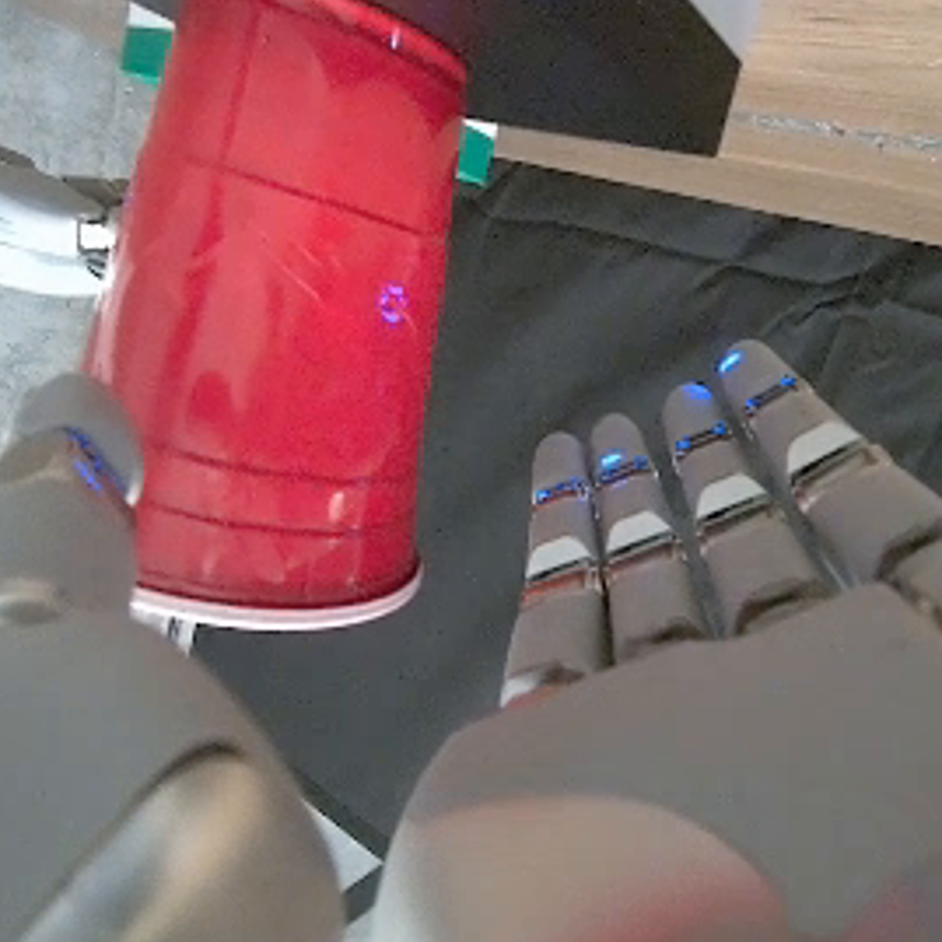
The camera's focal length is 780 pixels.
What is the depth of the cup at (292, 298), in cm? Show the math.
Real size ≈ 6.8 cm
Opposite edges: (114, 280), (438, 313)
Size in the image = √((438 − 114)² + (313 − 280)²) = 326 px
Depth = focal length × real size / size in the image = 780 × 6.8 / 326 = 16.3 cm
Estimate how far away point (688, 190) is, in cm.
71.9
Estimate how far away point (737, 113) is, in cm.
45.1
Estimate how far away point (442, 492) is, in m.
0.94
